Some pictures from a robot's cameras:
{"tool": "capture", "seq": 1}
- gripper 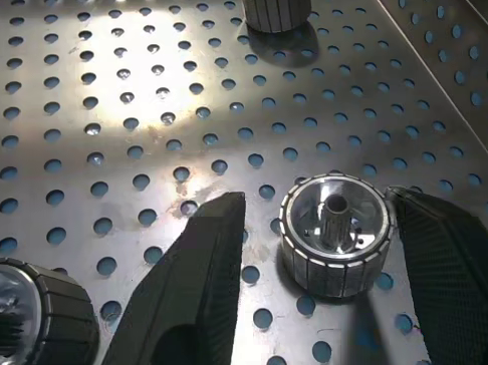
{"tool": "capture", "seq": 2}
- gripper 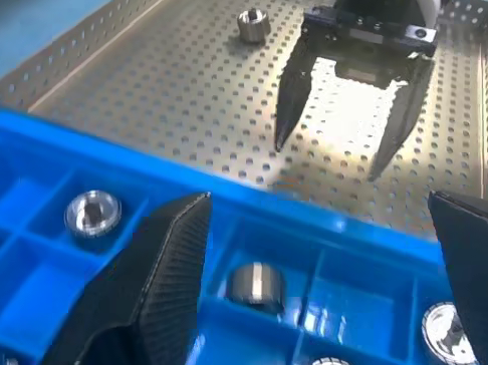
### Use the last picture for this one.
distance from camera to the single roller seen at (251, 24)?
around 0.415 meters

